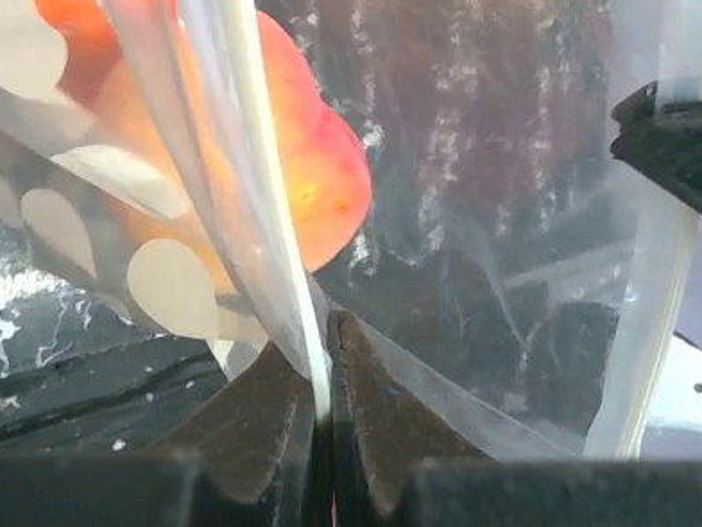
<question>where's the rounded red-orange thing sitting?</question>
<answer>It's inside the clear plastic bag with the pale teardrop pattern.</answer>
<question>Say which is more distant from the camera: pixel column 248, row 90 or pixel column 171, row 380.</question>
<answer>Pixel column 171, row 380.</answer>
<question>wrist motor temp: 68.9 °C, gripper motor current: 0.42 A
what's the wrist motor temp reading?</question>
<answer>The wrist motor temp is 68.9 °C.</answer>
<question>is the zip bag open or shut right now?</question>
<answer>The zip bag is open, with its two zip edges spread apart.</answer>
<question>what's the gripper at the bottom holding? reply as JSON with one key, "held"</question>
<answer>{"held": "edge of a clear plastic zip bag"}</answer>
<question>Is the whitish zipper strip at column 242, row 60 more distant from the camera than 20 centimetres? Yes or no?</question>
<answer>No.</answer>
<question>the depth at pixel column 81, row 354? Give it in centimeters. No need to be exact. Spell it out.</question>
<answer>Forty centimetres.</answer>
